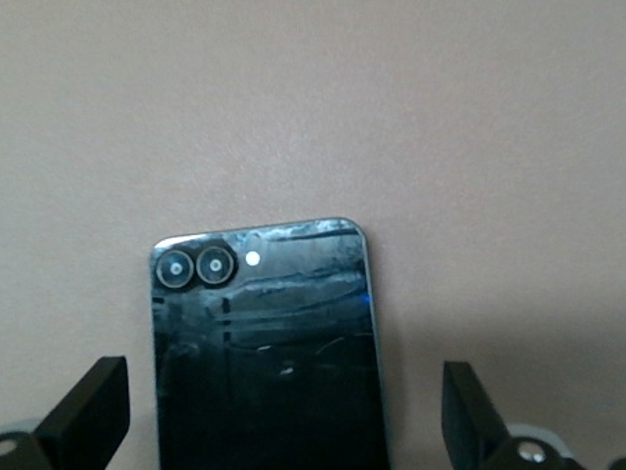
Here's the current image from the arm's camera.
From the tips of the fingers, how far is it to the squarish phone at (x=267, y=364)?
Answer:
About 0.3 inches.
